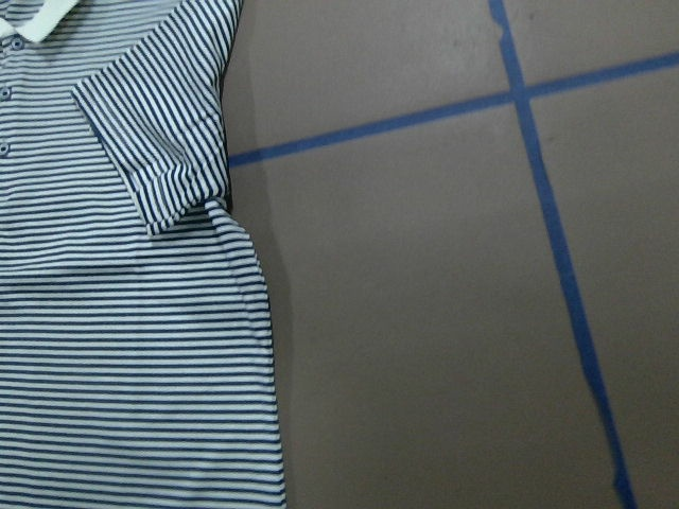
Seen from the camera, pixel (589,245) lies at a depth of 31.1cm.
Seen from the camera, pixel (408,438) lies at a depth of 31.1cm.
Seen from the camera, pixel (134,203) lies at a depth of 37.6cm.
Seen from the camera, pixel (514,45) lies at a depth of 34.5cm.
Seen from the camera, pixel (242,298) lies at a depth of 34.3cm.
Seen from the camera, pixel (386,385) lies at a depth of 31.9cm.
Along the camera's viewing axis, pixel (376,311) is 33.0cm out.
